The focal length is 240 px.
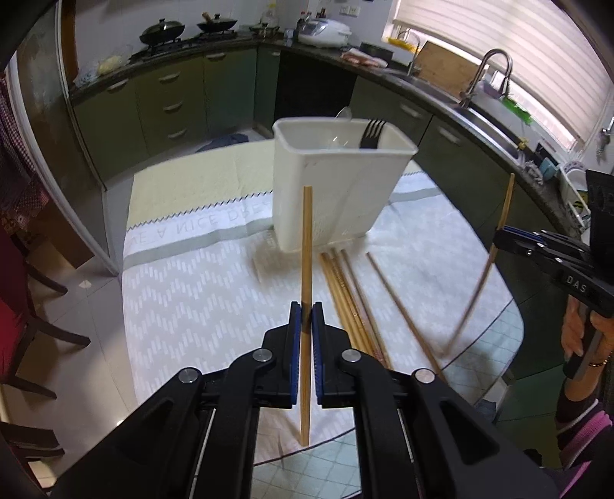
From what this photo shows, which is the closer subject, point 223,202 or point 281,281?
point 281,281

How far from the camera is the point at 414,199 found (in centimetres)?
41.6

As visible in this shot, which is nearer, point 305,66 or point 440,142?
point 440,142

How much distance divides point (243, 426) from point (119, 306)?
4.002ft

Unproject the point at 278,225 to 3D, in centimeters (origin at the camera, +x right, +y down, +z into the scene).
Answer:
(-3.3, -3.2, 28.5)

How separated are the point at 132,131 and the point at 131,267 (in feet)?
4.686

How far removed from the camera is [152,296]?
0.811ft

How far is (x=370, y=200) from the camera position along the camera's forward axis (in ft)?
0.874

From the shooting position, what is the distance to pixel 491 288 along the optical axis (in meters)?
0.330

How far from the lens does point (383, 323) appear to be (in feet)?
0.898

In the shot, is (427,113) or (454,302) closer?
(454,302)

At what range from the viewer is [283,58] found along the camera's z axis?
1075mm

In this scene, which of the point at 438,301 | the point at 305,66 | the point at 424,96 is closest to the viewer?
the point at 438,301

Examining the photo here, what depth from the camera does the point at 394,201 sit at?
40.0cm

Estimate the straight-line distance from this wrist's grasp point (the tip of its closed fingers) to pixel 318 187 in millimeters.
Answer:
130

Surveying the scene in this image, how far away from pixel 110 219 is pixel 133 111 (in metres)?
0.691

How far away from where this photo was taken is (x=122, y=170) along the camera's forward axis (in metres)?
1.226

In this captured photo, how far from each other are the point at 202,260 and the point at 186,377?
0.807 feet

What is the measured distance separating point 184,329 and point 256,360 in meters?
0.208

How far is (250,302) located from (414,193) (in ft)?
1.212

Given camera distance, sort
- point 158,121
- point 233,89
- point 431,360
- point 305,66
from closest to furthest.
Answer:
point 431,360
point 305,66
point 158,121
point 233,89

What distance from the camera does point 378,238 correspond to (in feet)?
1.133

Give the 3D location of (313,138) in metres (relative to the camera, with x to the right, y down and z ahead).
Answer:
(0.009, -0.120, 0.229)

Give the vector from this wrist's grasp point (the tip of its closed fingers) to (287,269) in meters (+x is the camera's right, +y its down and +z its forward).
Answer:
(-0.022, -0.013, 0.166)

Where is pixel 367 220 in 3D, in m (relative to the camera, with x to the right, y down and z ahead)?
(0.082, -0.042, 0.303)

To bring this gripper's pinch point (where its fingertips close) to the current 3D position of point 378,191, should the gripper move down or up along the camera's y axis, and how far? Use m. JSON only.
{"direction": "up", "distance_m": 0.103}

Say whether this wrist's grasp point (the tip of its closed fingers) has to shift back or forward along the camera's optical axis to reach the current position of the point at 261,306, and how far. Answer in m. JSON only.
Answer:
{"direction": "forward", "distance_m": 0.135}
